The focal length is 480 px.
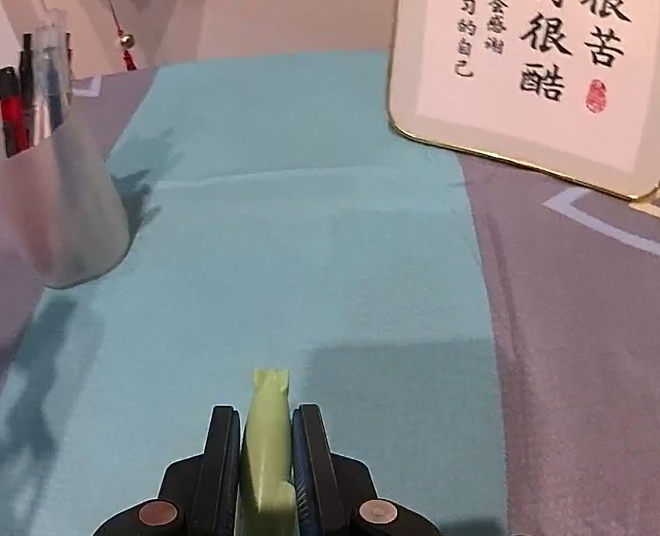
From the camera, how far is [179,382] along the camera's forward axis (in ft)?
0.699

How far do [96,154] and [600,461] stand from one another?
290 mm

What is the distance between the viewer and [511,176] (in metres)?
0.288

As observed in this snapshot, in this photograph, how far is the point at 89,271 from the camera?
25.3 centimetres

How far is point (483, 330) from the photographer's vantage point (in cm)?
22.2

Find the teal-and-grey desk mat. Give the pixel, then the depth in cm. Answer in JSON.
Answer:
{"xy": [293, 231], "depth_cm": 27.0}

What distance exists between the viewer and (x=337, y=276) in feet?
0.813

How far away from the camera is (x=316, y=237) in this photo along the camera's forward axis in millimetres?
266

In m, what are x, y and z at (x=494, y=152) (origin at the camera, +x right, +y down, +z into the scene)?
(0.107, -0.075, 0.296)

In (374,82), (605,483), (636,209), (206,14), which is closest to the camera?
(605,483)

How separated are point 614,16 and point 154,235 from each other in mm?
316

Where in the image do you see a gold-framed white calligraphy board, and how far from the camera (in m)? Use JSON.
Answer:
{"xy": [544, 3], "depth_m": 0.244}

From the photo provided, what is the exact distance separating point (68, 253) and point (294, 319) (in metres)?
0.131

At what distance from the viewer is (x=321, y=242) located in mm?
264

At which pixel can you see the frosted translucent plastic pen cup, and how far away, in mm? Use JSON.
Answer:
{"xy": [49, 199], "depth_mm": 211}

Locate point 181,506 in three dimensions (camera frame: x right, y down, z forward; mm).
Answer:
(-26, 43, 77)

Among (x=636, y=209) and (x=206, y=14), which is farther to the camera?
(x=206, y=14)

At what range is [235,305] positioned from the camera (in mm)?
240

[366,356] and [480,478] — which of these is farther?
[366,356]

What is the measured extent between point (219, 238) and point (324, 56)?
22.9 centimetres
